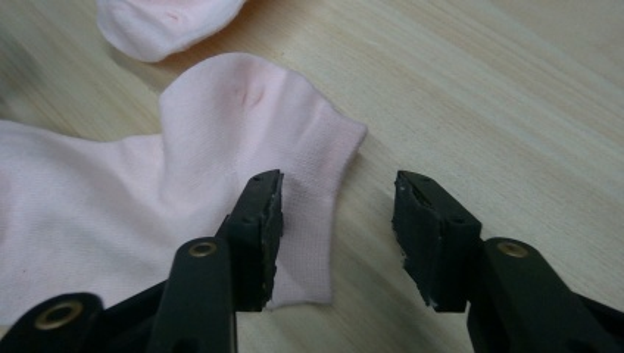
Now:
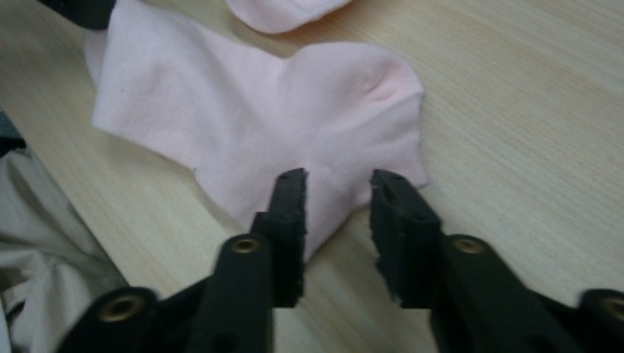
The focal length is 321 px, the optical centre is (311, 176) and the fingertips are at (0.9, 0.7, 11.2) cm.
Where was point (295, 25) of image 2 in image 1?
[162, 56]
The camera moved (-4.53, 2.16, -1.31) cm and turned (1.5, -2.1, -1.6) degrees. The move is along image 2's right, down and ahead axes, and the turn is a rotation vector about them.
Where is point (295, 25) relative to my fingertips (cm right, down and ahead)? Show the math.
In image 1: (162, 56)
Lens distortion: small
Corrected for the turn = (162, 56) rotated by (-1.5, 2.1, 1.6) degrees = (181, 63)
Parallax in x = 181 - 295 = -114 px
Pixels from centre = 181 - 311 = -130 px
Depth = (focal length * move right - pixels from centre * move ahead) / parallax = (321 * (-4.53) - (-130) * (-1.31)) / (-114) = (-1454.13 - 170.3) / (-114) = -1624.43 / (-114) = 14.2 cm
Right of the camera = (x - centre x) * depth / focal length = (295 - 311) * 14.2 / 321 = -0.7 cm
Down from the camera = (y - centre y) * depth / focal length = (25 - 176) * 14.2 / 321 = -6.7 cm
Offset = (right, down, depth) - fingertips = (-0.7, -6.7, 14.2) - (0.9, 0.7, 11.2) = (-1.6, -7.4, 3.0) cm
Between the fingers? no
